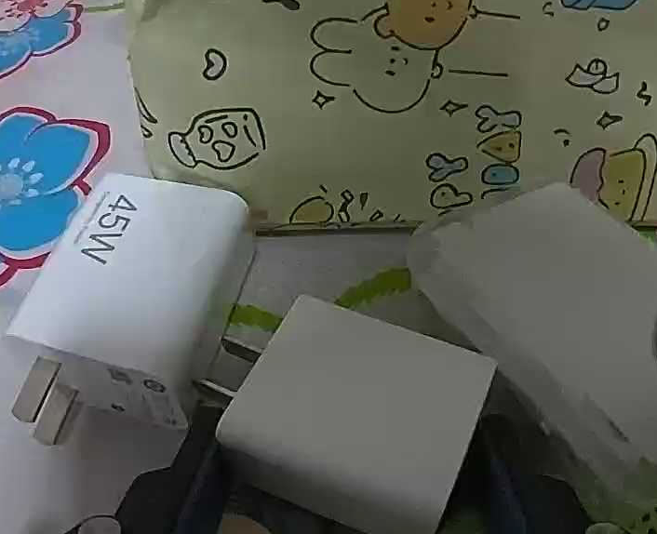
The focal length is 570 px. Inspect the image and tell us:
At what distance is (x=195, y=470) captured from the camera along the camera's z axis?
8.9 cm

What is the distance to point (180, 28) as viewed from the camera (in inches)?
4.39

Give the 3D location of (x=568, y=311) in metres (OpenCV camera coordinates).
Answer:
(0.049, 0.009, 0.110)

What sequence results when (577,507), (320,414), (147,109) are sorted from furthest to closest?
(147,109) > (320,414) > (577,507)

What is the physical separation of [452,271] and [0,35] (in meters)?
0.28

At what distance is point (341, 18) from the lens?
111 mm

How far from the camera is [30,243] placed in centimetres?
16.5

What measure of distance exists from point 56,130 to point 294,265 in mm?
117

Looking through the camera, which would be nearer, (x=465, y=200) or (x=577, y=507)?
(x=577, y=507)

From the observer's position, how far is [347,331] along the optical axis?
0.377 feet

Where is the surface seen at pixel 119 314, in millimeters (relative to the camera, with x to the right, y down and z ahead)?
(-47, 11, 122)

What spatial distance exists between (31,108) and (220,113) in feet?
0.44

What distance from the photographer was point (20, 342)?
11.5 centimetres

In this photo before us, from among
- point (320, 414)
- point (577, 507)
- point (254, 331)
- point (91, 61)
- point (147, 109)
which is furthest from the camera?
point (91, 61)

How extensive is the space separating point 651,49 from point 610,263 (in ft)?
0.19

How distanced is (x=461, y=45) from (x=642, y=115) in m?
0.06

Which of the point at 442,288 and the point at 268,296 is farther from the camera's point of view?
the point at 268,296

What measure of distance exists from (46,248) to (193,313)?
7.3 centimetres

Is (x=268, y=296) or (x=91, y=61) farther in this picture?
(x=91, y=61)

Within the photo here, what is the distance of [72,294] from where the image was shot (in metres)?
0.12

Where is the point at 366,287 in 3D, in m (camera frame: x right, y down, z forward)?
(0.011, 0.006, 0.160)

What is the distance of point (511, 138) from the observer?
142mm

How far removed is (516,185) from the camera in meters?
0.16
